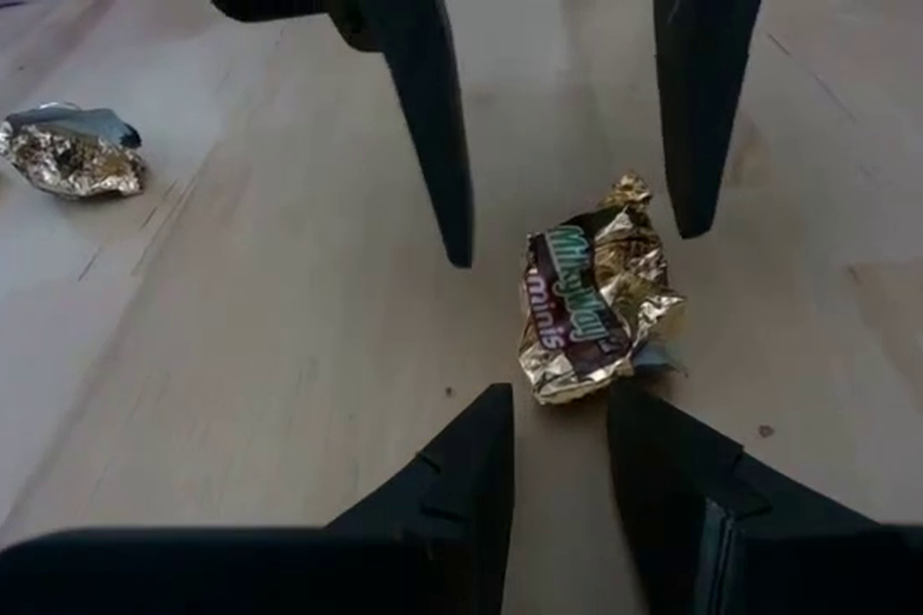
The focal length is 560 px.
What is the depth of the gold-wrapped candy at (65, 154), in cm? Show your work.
True size ~ 3.1 cm
Edges: (65, 105), (65, 197)
Size in pixels = 197 - 105 = 92 px
Depth = focal length * true size / size in pixels = 560 * 3.1 / 92 = 18.9 cm
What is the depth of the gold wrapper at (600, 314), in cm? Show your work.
True size ~ 3.4 cm
Edges: (562, 225), (627, 374)
Size in pixels = sqrt((627 - 562)**2 + (374 - 225)**2) = 163 px
Depth = focal length * true size / size in pixels = 560 * 3.4 / 163 = 11.7 cm
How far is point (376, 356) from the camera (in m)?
0.13
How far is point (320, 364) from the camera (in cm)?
13.0
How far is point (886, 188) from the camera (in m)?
0.15
